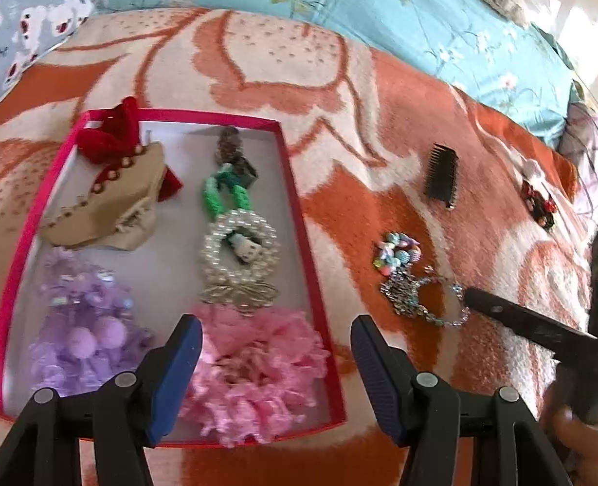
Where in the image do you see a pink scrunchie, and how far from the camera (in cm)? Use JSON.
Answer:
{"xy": [255, 376], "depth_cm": 14.2}

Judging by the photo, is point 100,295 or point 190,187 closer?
point 100,295

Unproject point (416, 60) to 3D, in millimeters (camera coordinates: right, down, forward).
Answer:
(241, -361, 487)

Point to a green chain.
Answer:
[224, 194]

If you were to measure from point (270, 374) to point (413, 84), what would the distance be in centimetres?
53.6

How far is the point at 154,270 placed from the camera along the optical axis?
0.19 metres

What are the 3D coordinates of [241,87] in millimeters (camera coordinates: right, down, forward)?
(-71, -202, 348)

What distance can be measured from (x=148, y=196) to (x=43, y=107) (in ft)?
0.83

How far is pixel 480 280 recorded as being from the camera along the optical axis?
0.944ft

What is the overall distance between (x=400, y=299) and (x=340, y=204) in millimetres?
109

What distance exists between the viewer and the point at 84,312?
132 millimetres

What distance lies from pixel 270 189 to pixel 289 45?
0.30 metres

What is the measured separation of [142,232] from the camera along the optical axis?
195 millimetres

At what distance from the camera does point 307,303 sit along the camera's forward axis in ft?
0.67

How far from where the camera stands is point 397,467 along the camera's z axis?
16.3 cm

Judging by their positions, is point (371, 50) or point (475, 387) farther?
point (371, 50)

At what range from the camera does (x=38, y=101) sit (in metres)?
0.24

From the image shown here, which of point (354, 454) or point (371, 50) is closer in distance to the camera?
point (354, 454)

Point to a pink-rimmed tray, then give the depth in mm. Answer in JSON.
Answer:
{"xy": [290, 181], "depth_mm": 258}

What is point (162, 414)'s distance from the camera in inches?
2.55

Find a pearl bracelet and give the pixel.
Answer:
(241, 250)
